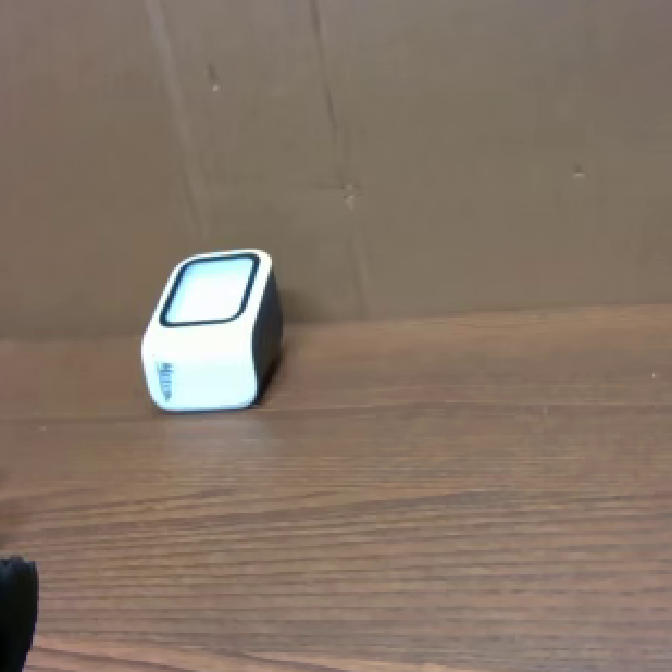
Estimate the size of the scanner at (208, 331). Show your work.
Real size ≈ 10.6 cm
Endpoints: (146, 331), (281, 331)
Apparent size = 281 - 146 = 135 px
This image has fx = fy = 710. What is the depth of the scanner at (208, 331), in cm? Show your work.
Depth = focal length * real size / apparent size = 710 * 10.6 / 135 = 55.7 cm
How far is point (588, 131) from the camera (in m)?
0.55
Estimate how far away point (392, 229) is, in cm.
62.6
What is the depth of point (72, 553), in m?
0.41
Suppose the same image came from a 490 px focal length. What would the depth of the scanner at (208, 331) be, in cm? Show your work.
Depth = focal length * real size / apparent size = 490 * 10.6 / 135 = 38.5 cm
